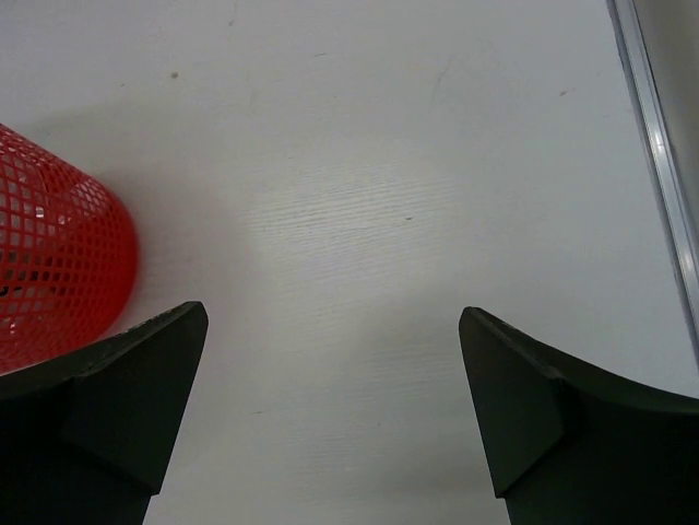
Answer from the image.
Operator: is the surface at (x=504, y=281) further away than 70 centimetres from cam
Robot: No
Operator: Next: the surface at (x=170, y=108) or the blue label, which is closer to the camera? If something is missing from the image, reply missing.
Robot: missing
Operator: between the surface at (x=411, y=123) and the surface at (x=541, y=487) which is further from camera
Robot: I think the surface at (x=411, y=123).
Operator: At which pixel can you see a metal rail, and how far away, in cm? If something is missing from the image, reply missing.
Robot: (x=656, y=165), 34.3 centimetres
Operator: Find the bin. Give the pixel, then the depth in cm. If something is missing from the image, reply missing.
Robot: (x=56, y=252), 29.1 centimetres
